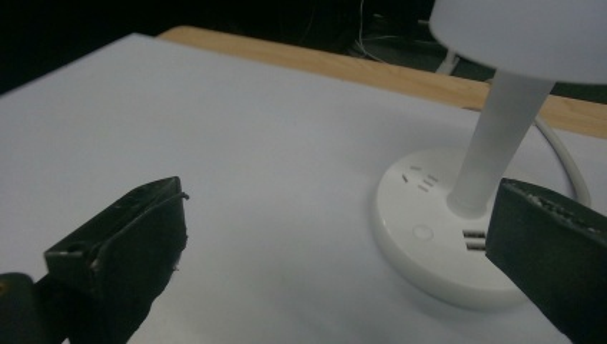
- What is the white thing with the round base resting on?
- The white lamp is standing on a white tabletop.
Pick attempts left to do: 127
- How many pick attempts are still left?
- 127 pick attempts
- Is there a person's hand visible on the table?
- No, none is visible.
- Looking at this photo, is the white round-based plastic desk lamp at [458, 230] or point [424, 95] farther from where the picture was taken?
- Point [424, 95].
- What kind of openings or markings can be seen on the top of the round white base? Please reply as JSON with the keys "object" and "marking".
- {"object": "round white base", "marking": "dark slots"}
